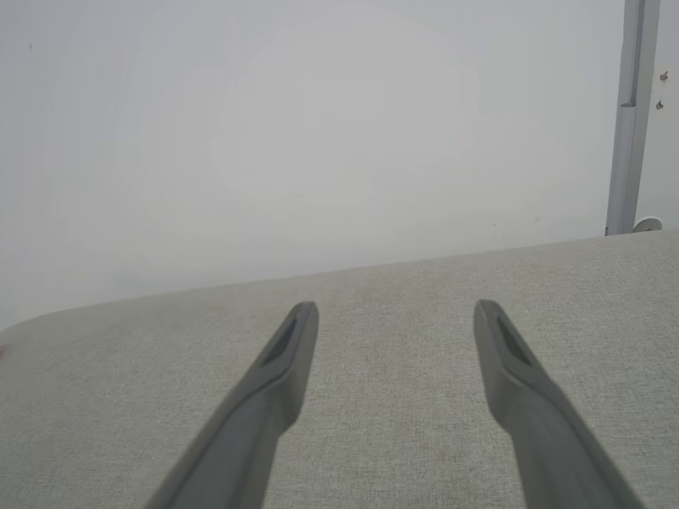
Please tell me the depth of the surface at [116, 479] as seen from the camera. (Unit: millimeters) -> 301 mm
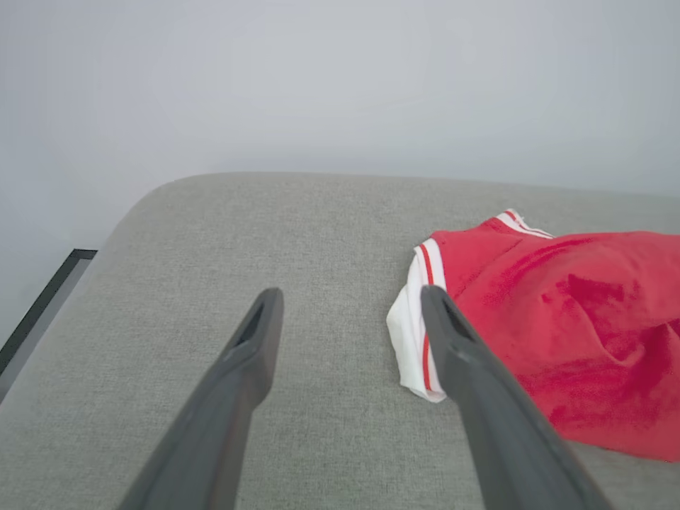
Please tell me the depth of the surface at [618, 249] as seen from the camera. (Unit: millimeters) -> 202 mm
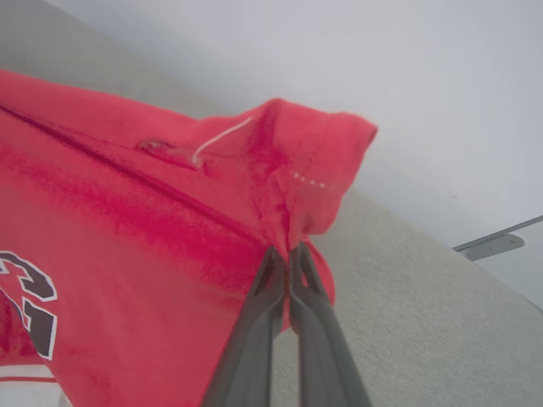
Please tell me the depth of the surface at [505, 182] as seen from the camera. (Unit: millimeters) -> 416 mm
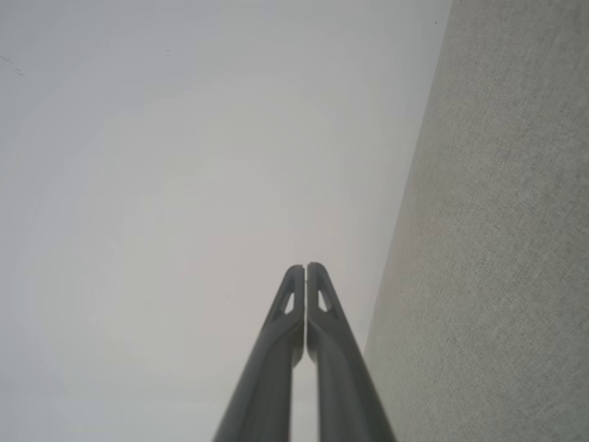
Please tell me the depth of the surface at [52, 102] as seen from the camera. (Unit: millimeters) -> 526 mm
